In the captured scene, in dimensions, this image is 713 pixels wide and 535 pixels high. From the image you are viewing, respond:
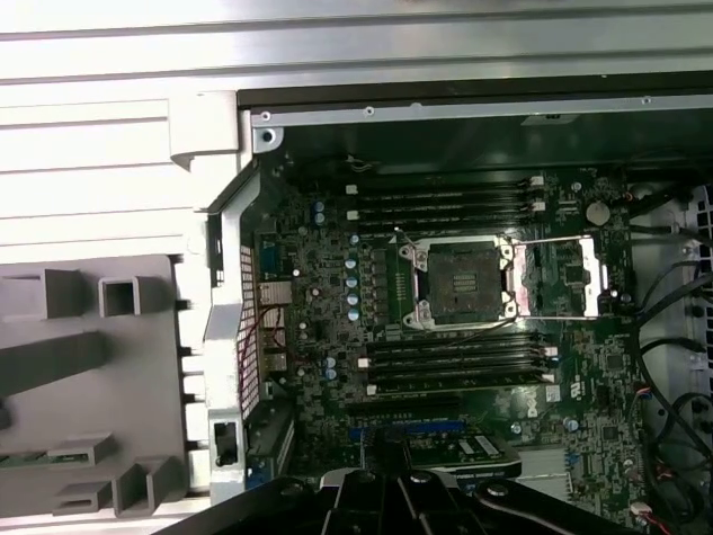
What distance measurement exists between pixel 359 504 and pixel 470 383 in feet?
0.908

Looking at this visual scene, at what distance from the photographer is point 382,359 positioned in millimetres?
355

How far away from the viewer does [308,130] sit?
22.4 cm

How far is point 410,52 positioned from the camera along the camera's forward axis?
1.265 feet

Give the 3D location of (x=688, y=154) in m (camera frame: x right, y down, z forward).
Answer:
(0.263, -0.089, 0.351)

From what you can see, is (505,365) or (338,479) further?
(505,365)

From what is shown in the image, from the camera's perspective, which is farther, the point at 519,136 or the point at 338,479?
the point at 519,136

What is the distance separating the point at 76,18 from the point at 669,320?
572 mm

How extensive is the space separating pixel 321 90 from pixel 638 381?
1.112 feet

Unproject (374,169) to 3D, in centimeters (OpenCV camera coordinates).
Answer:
(1.4, -7.6, 35.0)

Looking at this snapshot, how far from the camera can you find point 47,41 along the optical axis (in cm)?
38.3

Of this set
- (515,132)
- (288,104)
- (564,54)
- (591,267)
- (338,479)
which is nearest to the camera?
(338,479)

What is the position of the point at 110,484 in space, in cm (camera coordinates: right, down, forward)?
(-20.0, 17.7, 35.7)

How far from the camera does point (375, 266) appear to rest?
13.95 inches

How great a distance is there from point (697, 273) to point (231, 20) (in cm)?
43.6

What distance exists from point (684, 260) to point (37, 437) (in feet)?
1.856

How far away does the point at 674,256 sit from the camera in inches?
14.98

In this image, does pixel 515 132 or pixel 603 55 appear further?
pixel 603 55

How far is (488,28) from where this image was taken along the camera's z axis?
1.271ft

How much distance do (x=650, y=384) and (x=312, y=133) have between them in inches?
12.88

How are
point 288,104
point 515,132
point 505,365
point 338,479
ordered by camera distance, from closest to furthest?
point 338,479
point 288,104
point 515,132
point 505,365

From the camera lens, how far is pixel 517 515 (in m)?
0.091

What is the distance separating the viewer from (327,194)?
1.178ft
